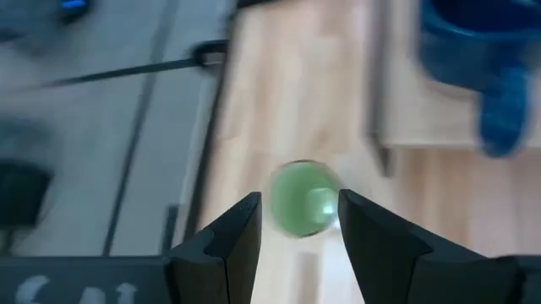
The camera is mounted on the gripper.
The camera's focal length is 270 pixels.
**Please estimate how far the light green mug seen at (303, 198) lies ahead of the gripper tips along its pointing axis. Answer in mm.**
194 mm

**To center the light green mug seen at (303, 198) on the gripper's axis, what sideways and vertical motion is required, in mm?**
25 mm to the right / 106 mm down

